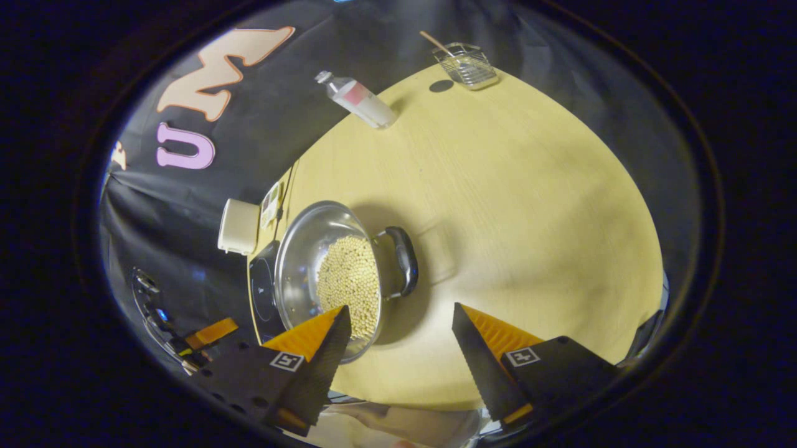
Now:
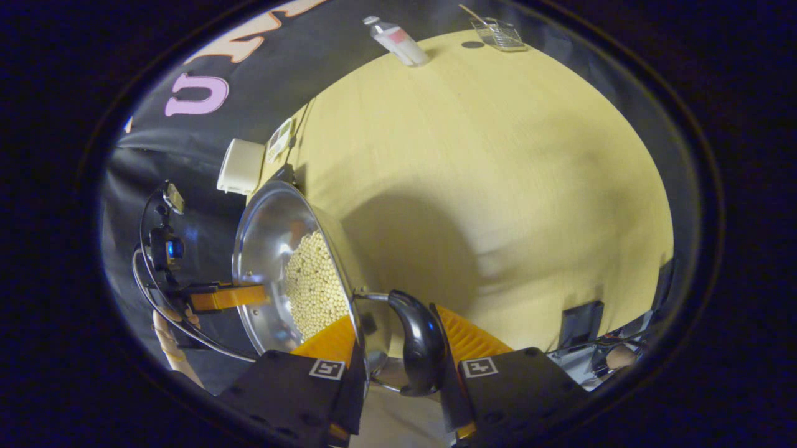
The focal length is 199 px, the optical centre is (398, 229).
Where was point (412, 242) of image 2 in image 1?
[385, 331]
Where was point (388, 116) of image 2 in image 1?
[358, 195]
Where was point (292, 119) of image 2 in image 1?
[280, 183]
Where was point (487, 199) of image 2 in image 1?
[452, 297]
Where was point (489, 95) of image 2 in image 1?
[457, 163]
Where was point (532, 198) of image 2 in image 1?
[499, 295]
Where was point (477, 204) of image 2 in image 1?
[442, 301]
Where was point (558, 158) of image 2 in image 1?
[535, 242]
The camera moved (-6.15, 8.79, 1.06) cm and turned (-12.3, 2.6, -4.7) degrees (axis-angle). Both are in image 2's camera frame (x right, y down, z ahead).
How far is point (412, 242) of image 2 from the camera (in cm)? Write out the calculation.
Match in image 1: (385, 331)
Lens distortion: too large to triangulate
Depth by eye ≈ 27.4 cm
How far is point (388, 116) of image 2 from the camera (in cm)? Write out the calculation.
Match in image 1: (358, 195)
Lens distortion: too large to triangulate
Depth by eye ≈ 31.5 cm
